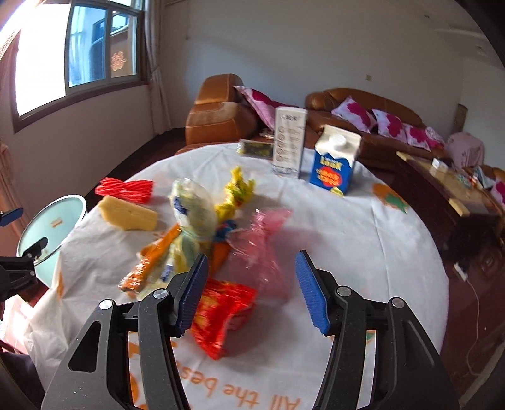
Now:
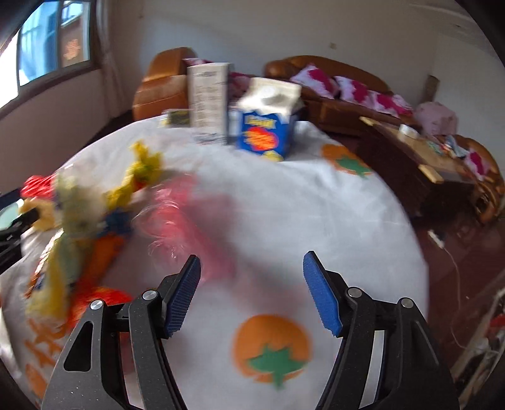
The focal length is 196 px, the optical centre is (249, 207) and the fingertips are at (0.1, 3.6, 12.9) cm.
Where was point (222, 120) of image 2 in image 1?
[297, 158]
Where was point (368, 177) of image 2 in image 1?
[407, 211]
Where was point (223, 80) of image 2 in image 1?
[303, 125]
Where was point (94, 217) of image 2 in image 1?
[212, 225]
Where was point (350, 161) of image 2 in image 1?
[394, 199]
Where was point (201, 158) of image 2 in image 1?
[281, 188]
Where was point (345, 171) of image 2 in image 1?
[390, 206]
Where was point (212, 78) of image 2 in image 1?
[293, 121]
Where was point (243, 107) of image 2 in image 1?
[318, 149]
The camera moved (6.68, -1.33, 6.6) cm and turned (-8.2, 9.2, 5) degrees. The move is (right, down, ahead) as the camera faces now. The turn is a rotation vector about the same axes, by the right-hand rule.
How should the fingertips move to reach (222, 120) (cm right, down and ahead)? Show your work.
In image 1: (297, 158)
Lens distortion: too large to triangulate
Estimated depth ≈ 27.6 cm
Right of the camera ≈ -4.2 cm
Down from the camera ≈ -13.3 cm
From the fingertips = (right, down, depth) - fingertips = (-4.2, -13.3, 27.6) - (0.1, 3.6, 12.9) = (-4.3, -16.9, 14.7) cm
Between the fingers? no
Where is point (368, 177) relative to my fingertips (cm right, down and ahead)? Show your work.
In image 1: (407, 211)
Lens distortion: too large to triangulate
Estimated depth ≈ 25.0 cm
Right of the camera ≈ 17.7 cm
Down from the camera ≈ -4.5 cm
From the fingertips = (right, down, depth) - fingertips = (17.7, -4.5, 25.0) - (0.1, 3.6, 12.9) = (17.6, -8.1, 12.1) cm
Between the fingers? no
